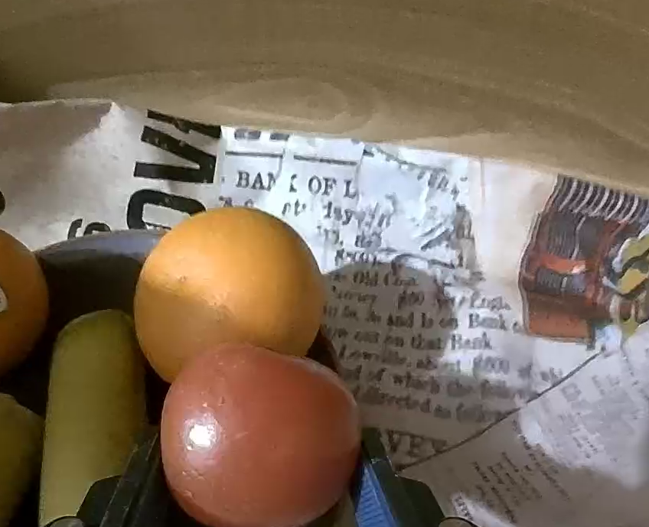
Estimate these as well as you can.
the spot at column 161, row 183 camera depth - 22.3 cm
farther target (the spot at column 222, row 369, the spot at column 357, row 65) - the spot at column 357, row 65
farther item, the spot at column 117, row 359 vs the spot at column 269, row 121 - the spot at column 269, row 121
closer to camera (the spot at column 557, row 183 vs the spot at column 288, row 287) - the spot at column 288, row 287
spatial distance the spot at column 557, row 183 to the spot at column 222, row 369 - 19.1 cm
